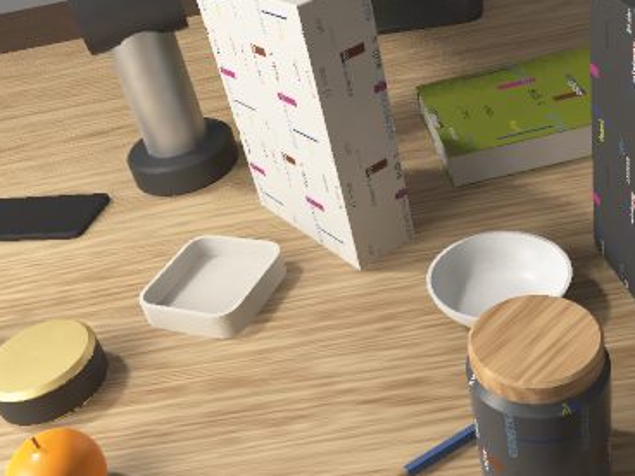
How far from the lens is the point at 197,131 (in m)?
0.818

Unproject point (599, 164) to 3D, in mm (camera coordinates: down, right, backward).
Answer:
(-53, 203, -546)

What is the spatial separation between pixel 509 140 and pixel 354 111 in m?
0.188

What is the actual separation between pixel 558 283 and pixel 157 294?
0.328 meters

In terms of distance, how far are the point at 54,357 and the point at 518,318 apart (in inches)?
13.85

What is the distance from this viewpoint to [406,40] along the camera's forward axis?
1.036 meters

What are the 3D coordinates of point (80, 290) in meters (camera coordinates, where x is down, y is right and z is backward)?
(0.047, -0.213, -0.713)

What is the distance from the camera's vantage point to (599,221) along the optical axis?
1.888ft

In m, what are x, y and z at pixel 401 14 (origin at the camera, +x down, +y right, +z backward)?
(-0.316, 0.119, -1.092)

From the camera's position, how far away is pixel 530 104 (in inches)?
29.21

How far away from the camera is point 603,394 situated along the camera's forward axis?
0.377 m

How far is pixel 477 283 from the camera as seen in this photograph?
589mm

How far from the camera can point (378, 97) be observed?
0.586m

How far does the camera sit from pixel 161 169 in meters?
0.802

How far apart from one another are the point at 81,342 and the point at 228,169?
0.294 meters

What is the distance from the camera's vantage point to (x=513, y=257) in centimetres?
58.9
